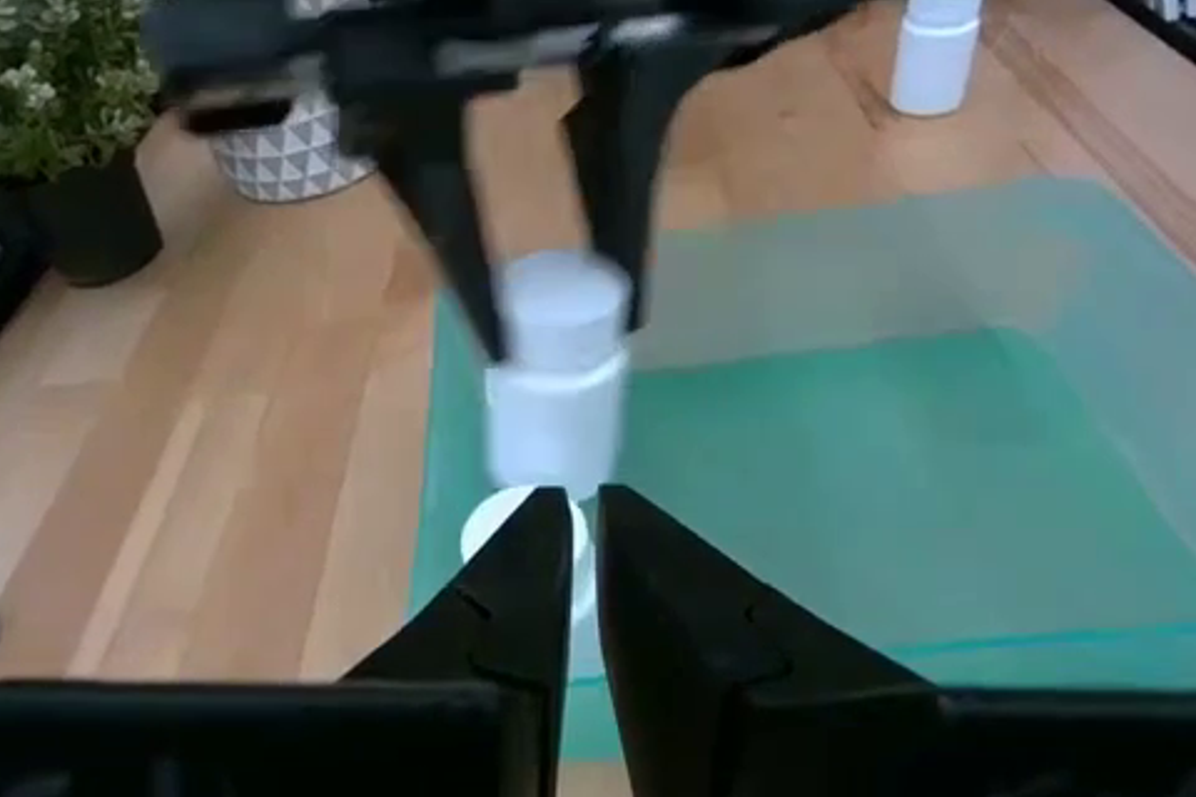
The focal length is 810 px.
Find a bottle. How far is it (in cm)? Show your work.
Pixel: (938, 41)
Opposite edges: (900, 35), (973, 49)
Span in pixels = √((973 − 900)² + (49 − 35)²) = 74 px
Real span ≈ 4.1 cm
Distance = focal length × real span ÷ span in pixels = 810 × 4.1 ÷ 74 = 44.9 cm
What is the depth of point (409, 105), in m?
0.198
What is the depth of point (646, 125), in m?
0.221
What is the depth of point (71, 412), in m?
0.416
